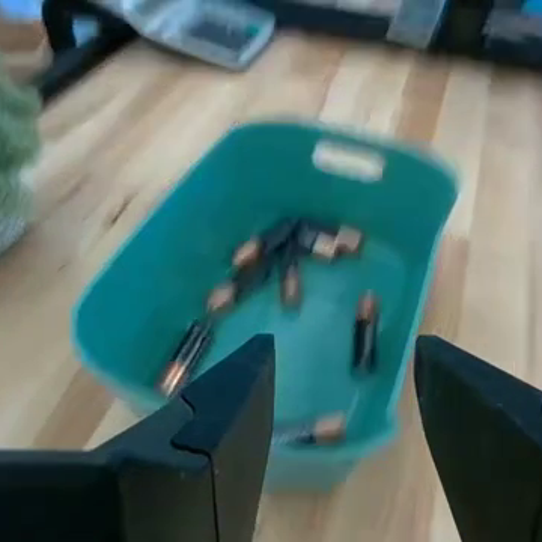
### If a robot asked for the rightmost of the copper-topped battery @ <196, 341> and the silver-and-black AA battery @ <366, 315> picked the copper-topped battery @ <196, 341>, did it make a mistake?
yes

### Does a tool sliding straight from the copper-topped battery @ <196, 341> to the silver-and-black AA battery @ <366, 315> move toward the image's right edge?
yes

